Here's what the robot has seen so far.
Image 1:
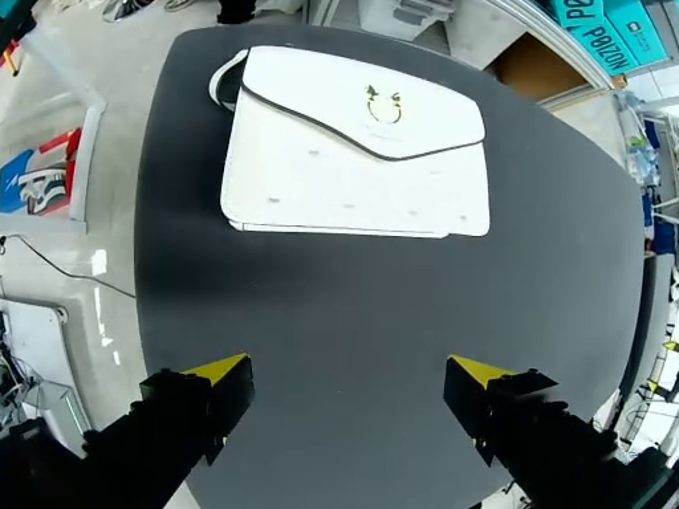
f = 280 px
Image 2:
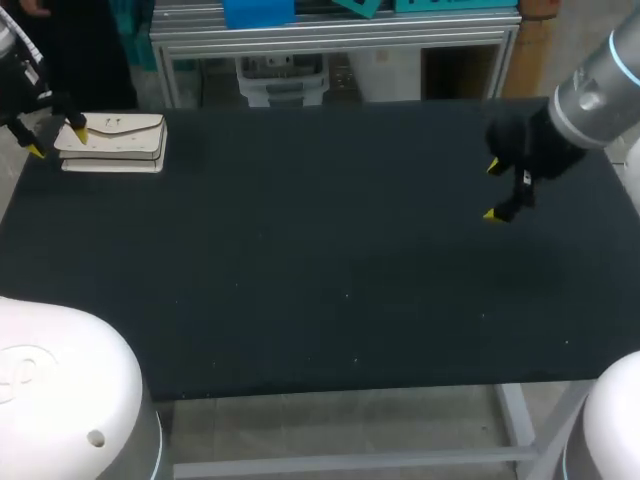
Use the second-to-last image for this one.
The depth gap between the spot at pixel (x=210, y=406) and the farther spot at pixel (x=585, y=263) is 28 cm.
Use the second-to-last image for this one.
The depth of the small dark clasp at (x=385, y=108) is 17 cm.
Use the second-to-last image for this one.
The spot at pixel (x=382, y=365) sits 25 cm from the camera.
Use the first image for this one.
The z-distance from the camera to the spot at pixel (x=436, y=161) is 19 cm.
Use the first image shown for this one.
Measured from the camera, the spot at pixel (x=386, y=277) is 25 cm away.
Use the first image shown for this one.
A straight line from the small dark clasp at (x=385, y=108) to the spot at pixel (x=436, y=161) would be 5 cm long.
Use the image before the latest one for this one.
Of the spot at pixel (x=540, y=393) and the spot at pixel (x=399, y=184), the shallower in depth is the spot at pixel (x=540, y=393).
